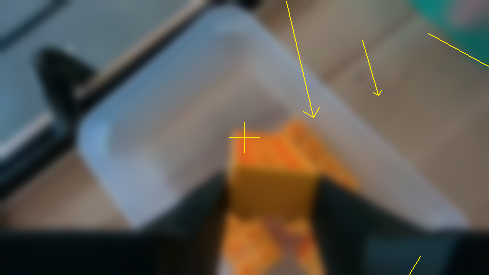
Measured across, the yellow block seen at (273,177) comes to 3.3 centimetres.
